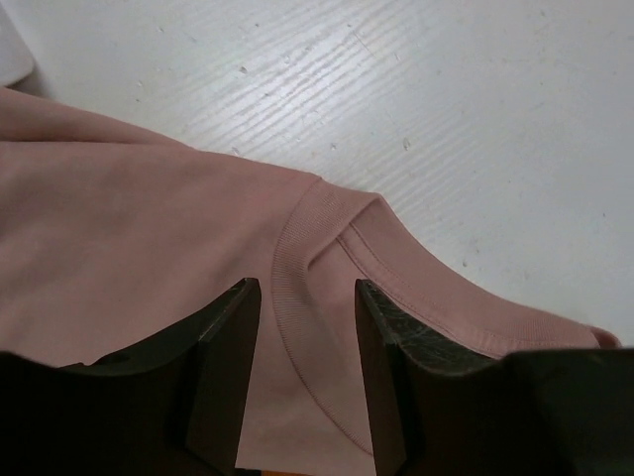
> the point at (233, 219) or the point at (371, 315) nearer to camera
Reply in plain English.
Between the point at (233, 219) and the point at (371, 315), the one that comes first in depth is the point at (371, 315).
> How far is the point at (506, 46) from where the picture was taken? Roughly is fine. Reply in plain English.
Relative to the camera, the point at (506, 46) sits at a depth of 0.19 metres.
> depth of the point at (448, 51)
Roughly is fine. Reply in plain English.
The point at (448, 51) sits 0.18 metres from the camera.
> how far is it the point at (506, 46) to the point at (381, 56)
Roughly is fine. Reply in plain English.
The estimated distance from the point at (381, 56) to the point at (506, 46) is 0.06 metres.
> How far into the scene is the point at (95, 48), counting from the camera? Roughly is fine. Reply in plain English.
Relative to the camera, the point at (95, 48) sits at a depth of 0.17 metres.
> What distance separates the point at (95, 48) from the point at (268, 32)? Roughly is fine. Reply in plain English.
The segment joining the point at (95, 48) and the point at (268, 32) has a length of 0.08 metres.
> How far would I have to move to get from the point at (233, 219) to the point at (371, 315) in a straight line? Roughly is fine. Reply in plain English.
The real-world distance between the point at (233, 219) and the point at (371, 315) is approximately 0.08 metres.
